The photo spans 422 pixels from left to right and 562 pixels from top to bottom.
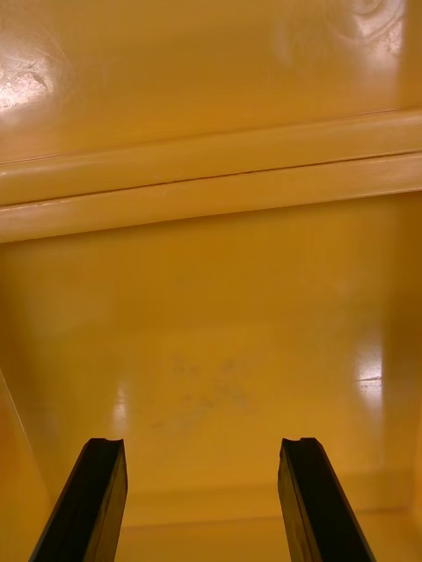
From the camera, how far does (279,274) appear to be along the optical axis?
22.1cm

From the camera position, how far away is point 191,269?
0.722 ft

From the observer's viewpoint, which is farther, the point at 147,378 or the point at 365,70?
the point at 147,378

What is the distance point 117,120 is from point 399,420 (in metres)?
0.283

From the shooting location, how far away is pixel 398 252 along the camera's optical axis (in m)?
0.216

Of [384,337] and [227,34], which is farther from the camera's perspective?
[384,337]

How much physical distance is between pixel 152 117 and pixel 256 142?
83 millimetres

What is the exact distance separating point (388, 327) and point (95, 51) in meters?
0.242

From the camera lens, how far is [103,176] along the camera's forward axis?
0.140 metres

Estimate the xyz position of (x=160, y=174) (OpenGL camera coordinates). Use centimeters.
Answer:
(-1.7, 4.3, -13.9)

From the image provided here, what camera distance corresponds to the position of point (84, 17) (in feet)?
0.574

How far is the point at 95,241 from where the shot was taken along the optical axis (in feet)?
0.704

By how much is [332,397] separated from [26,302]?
224 millimetres

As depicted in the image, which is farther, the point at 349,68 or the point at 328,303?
the point at 328,303

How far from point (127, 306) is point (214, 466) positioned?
151 millimetres

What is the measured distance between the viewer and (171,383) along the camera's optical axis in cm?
24.8

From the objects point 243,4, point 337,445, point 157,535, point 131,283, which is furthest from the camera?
point 157,535

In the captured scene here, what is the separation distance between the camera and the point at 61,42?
7.04 inches

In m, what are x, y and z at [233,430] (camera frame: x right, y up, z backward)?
(0.023, -0.114, -0.262)

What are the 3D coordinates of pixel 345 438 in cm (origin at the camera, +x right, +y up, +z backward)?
(10.9, -12.1, -26.4)

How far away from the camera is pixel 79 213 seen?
144 mm

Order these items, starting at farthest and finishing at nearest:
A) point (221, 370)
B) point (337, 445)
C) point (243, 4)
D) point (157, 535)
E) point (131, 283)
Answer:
point (157, 535) > point (337, 445) > point (221, 370) > point (131, 283) > point (243, 4)

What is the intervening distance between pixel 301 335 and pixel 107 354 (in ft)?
0.438
